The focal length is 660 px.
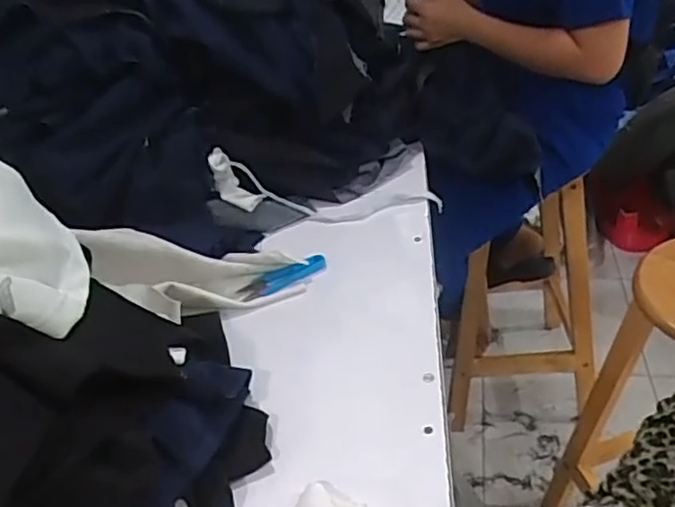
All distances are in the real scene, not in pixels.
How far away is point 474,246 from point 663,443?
80.4cm

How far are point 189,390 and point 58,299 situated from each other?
133mm

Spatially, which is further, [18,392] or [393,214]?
[393,214]

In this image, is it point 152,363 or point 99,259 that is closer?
point 152,363

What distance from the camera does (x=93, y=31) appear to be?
84.2cm

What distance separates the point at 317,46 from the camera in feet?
3.019

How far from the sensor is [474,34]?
1.073m

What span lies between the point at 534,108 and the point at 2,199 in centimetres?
81.5

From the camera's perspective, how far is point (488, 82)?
109.4 cm

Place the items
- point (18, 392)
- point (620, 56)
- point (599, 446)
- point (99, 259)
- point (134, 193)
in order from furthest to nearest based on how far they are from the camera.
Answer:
point (599, 446)
point (620, 56)
point (134, 193)
point (99, 259)
point (18, 392)

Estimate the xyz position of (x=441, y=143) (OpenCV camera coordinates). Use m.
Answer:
(0.164, -0.174, 1.040)

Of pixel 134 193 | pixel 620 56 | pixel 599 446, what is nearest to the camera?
pixel 134 193

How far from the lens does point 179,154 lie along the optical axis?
86.3 cm

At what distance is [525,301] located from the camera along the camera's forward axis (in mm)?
1831

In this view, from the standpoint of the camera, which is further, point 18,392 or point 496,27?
point 496,27

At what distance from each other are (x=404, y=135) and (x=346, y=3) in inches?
8.70

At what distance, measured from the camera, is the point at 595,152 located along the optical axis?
3.796ft

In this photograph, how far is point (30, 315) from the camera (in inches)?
18.43

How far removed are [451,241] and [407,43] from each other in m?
0.342

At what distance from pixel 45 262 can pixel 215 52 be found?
436 millimetres

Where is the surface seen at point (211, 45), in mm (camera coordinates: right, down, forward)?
(-162, -267, 845)

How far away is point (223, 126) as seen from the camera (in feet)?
2.984

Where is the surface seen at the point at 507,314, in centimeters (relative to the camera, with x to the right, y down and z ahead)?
(47.6, 17.0, 184.5)
